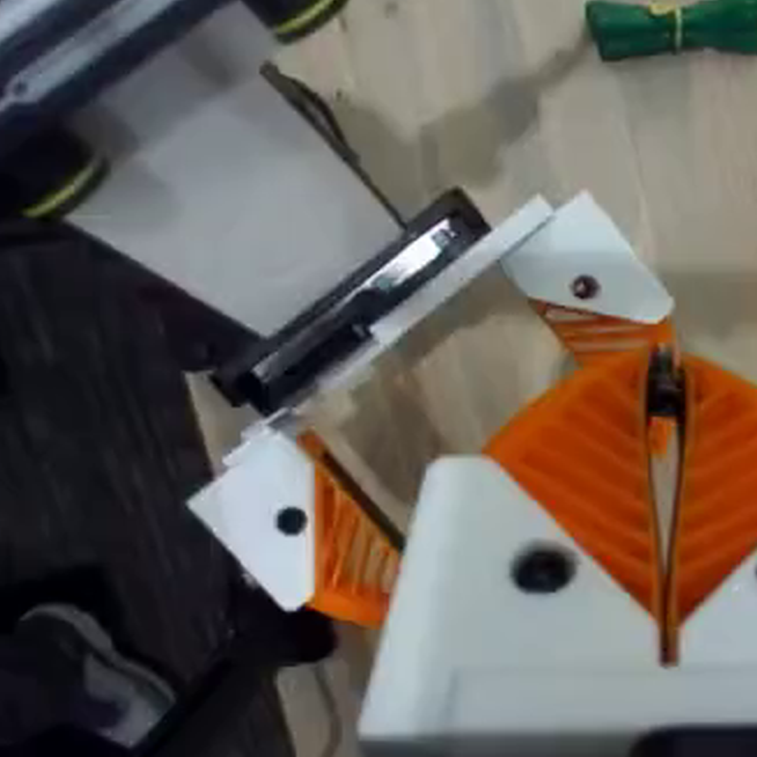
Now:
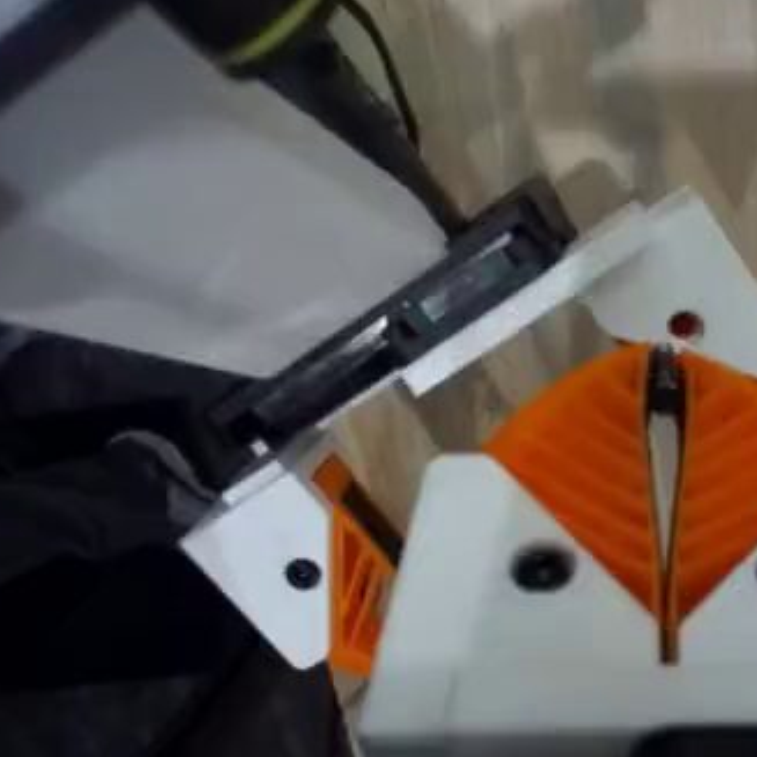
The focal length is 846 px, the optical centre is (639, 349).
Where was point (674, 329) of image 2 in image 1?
[576, 292]
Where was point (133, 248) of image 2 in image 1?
[191, 186]
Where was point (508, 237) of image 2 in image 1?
[446, 221]
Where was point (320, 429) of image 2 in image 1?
[294, 410]
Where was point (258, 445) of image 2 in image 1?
[255, 406]
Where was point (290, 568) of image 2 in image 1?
[280, 517]
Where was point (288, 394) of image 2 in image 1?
[280, 357]
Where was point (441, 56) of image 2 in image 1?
[373, 152]
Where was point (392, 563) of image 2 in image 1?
[360, 512]
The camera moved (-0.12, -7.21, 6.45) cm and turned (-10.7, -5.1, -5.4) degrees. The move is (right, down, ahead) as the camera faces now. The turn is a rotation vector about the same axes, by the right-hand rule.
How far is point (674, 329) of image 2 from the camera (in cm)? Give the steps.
Match in image 1: (576, 292)
Lens distortion: small
With the camera's turn undone = (576, 292) rotated by (10.7, 5.1, 5.4) degrees = (664, 127)
Parallax in y = 127 - 329 = -202 px
Pixels from centre = 127 - 349 = -222 px
Depth = (focal length * move down - pixels from centre * move ahead) / parallax = (846 * (-7.21) - (-222) * 6.45) / (-202) = (-6099.66 - (-1431.9)) / (-202) = -4667.76 / (-202) = 23.1 cm
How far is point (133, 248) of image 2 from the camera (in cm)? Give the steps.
Match in image 1: (191, 186)
Lens distortion: small
With the camera's turn undone = (191, 186) rotated by (10.7, 5.1, 5.4) degrees = (285, -15)
Parallax in y = -15 - 248 = -263 px
Pixels from centre = -15 - 349 = -364 px
Depth = (focal length * move down - pixels from centre * move ahead) / parallax = (846 * (-7.21) - (-364) * 6.45) / (-263) = (-6099.66 - (-2347.8)) / (-263) = -3751.86 / (-263) = 14.3 cm
